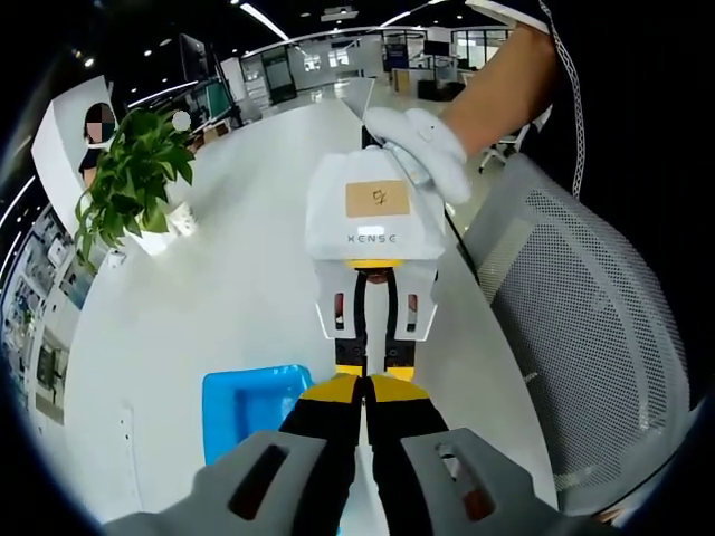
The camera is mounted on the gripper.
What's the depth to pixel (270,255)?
0.360m
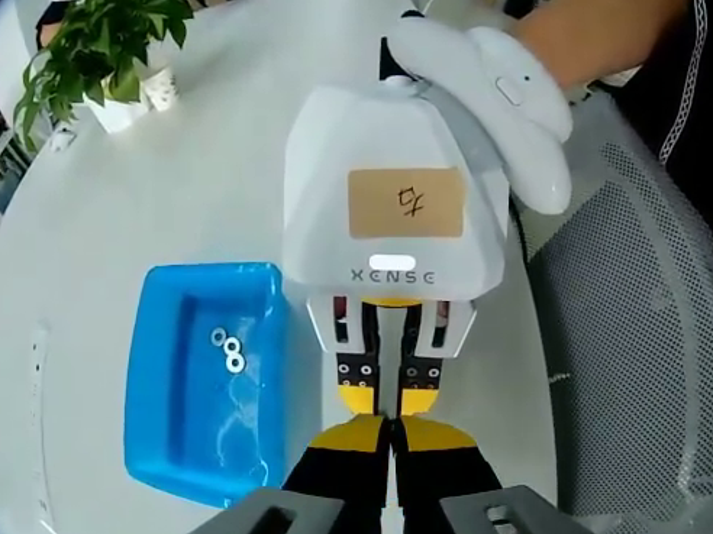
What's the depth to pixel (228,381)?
0.217m
